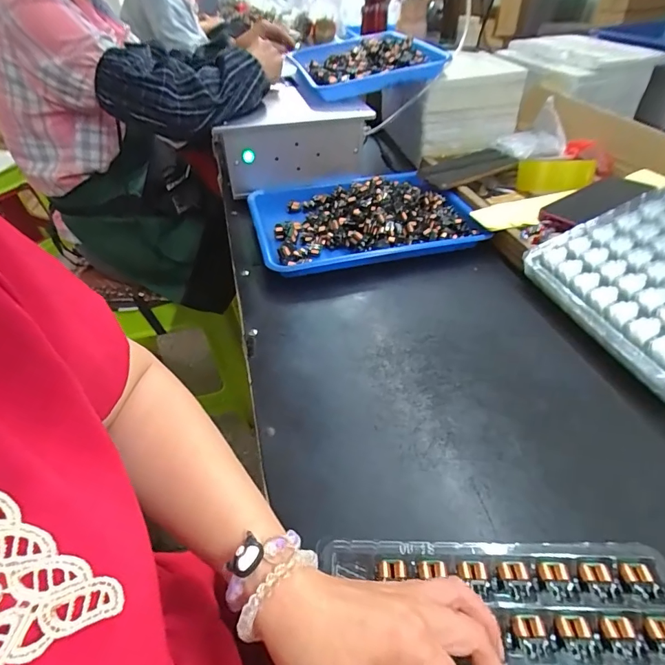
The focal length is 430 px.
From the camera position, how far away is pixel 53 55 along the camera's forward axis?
57.1 cm

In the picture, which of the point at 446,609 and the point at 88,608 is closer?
the point at 88,608

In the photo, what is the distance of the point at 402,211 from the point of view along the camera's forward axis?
0.644m

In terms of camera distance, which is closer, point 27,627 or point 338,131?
point 27,627

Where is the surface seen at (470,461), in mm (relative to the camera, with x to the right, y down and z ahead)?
(121, 113, 374)

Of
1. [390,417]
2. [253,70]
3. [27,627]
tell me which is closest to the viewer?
[27,627]

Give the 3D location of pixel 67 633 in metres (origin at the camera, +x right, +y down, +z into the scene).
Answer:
(-0.095, 0.108, 0.153)

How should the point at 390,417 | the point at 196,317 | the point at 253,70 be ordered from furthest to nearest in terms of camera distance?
the point at 196,317
the point at 253,70
the point at 390,417

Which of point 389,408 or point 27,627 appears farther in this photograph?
point 389,408

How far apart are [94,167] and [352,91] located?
454 mm

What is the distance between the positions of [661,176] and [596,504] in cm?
56.6

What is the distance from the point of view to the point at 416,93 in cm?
78.1

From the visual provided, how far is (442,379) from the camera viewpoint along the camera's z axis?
1.446 feet

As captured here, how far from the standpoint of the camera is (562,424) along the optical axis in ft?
1.329

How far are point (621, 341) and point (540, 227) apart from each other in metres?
0.215

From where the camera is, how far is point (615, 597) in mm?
282

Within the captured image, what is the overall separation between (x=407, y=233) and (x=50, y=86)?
0.552 meters

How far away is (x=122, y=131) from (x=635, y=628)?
878mm

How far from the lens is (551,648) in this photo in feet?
0.859

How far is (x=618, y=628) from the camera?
0.270 m

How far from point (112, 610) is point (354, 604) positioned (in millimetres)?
119

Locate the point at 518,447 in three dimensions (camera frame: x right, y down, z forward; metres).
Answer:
(0.169, 0.104, 0.388)

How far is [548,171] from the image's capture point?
72.1 cm
